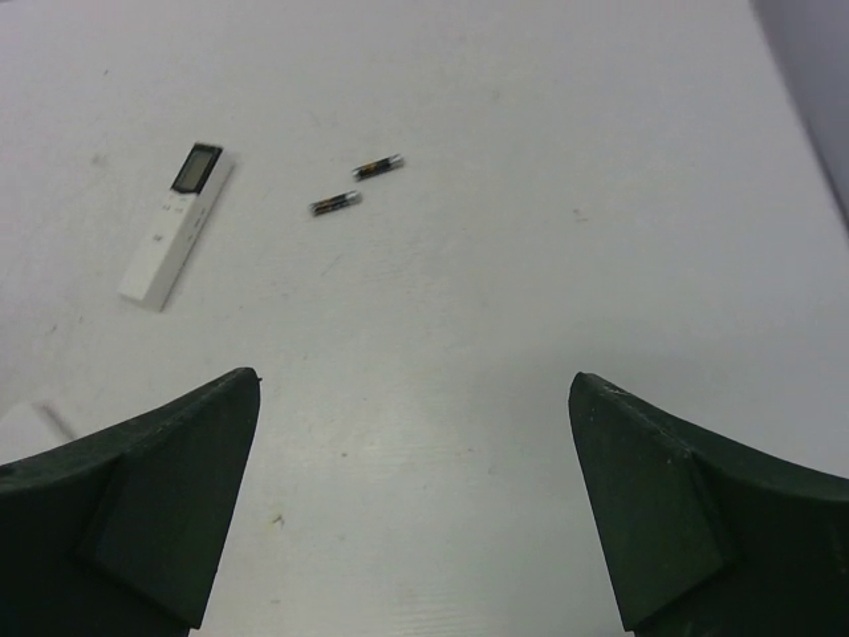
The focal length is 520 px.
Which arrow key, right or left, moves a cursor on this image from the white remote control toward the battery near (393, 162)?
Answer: right
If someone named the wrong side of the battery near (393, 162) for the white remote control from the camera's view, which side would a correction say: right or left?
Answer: left
